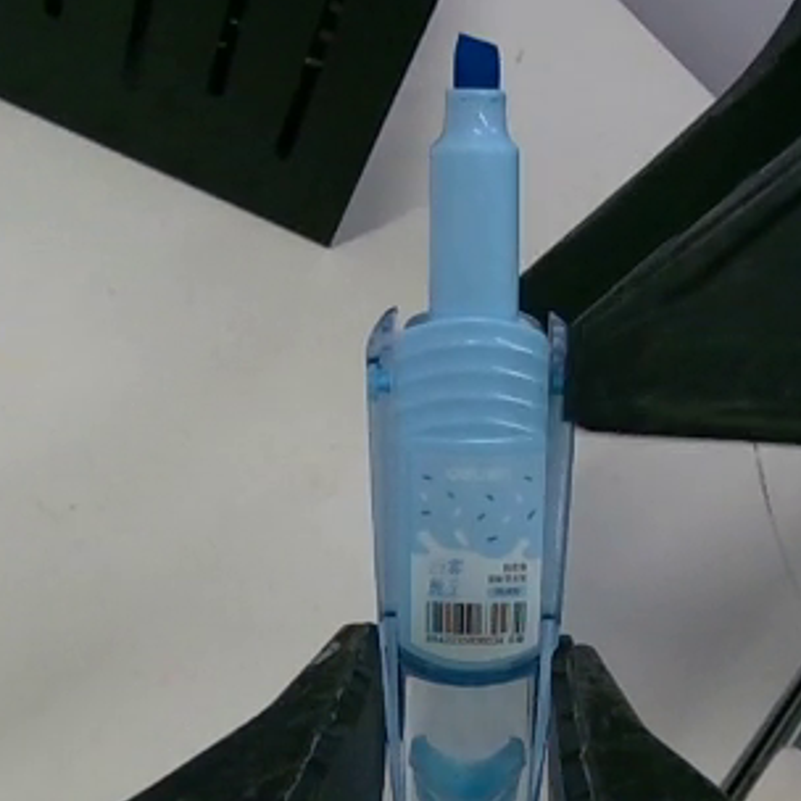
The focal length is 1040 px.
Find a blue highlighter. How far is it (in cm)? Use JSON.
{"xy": [470, 525], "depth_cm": 13.0}
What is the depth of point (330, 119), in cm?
39.7
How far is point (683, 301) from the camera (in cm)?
12.0
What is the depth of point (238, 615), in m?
0.36
